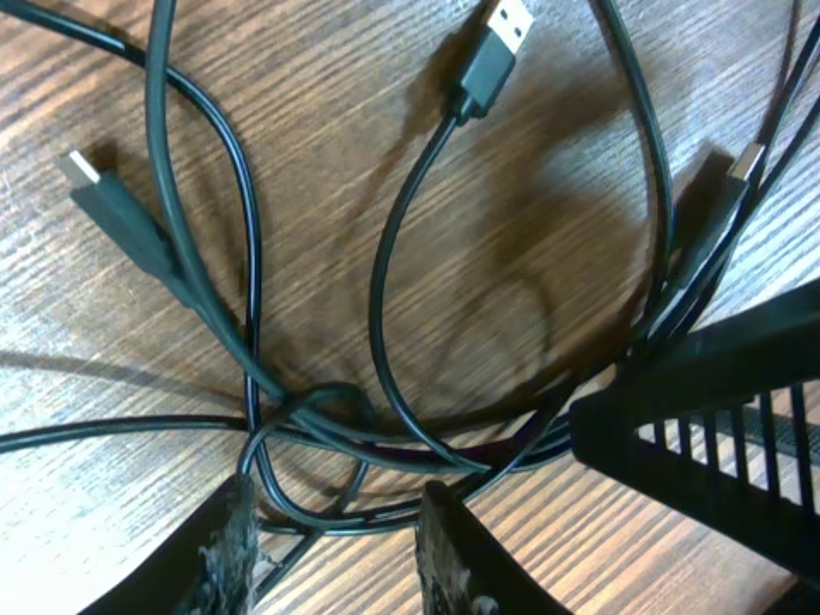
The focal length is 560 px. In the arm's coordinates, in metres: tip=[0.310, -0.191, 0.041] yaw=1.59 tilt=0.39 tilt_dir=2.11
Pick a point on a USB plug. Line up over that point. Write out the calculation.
USB plug: at (470, 94)
Where the gripper would land: (274, 390)
Gap right in the image ≈ 0.047 m
Gap up in the image ≈ 0.073 m
Image right, in the arm's axes = (cos(yaw), sin(yaw)) = (cos(1.59), sin(1.59)) = (-0.019, 1.000)
Image up, in the arm's axes = (-sin(yaw), cos(yaw)) = (-1.000, -0.019)
Move = gap right * image right + gap up * image up = 0.047 * (-0.019, 1.000) + 0.073 * (-1.000, -0.019) = (-0.074, 0.046) m
Target = tip + move = (0.310, -0.191) + (-0.074, 0.046) = (0.236, -0.145) m
Distance to move = sqrt((-0.074)^2 + 0.046^2) = 0.087 m
Already lined up (within 0.02 m)? 0.087 >= 0.02, so no
